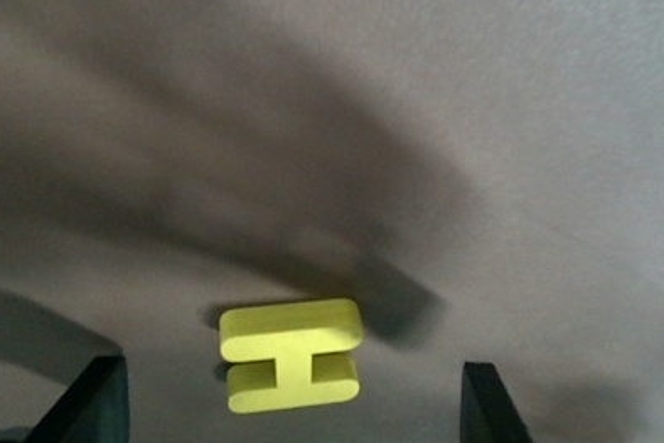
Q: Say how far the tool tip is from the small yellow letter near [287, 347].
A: 1.1 in away.
